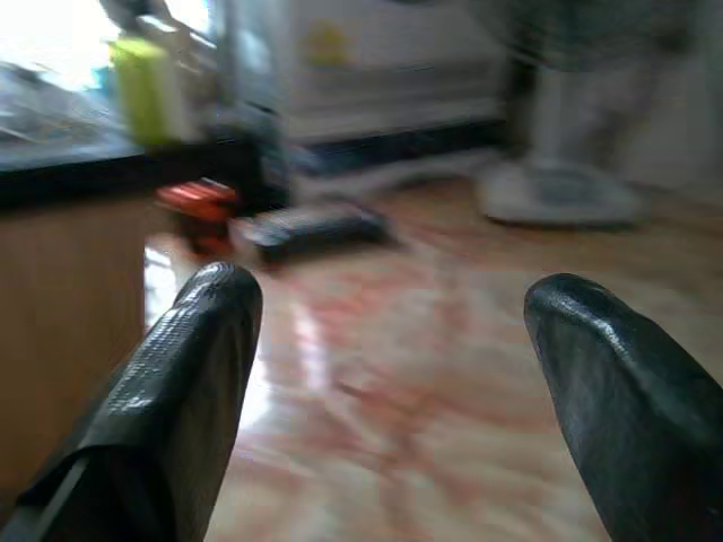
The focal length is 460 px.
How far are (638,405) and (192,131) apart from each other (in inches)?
43.23

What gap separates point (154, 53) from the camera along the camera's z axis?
37.93 inches

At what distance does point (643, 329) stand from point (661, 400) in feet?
0.047

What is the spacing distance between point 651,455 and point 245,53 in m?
1.158

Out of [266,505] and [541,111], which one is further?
[541,111]

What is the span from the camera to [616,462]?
7.0 centimetres

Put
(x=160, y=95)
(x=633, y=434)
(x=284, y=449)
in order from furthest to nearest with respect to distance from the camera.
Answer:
(x=160, y=95) > (x=284, y=449) > (x=633, y=434)

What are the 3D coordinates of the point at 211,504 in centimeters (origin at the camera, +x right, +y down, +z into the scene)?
(-2.5, 3.8, 7.2)

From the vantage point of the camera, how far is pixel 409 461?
320 mm

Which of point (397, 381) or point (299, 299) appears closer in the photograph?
point (397, 381)

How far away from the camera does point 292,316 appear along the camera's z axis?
51.0 centimetres

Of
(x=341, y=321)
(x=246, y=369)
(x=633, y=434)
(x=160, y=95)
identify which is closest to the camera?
(x=633, y=434)

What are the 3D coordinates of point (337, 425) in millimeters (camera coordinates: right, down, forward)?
(-23, 124, 358)

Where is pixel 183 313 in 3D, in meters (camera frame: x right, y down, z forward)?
(-0.031, 0.008, 0.077)

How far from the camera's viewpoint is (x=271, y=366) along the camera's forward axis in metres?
0.431

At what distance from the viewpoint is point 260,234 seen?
2.080 ft

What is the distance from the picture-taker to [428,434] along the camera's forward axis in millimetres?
342

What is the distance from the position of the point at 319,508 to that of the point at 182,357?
26.7 centimetres

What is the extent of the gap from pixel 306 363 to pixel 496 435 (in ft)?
0.600

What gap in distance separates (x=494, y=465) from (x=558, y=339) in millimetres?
258

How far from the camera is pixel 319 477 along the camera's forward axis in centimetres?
31.5

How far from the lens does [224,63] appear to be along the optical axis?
1049 millimetres
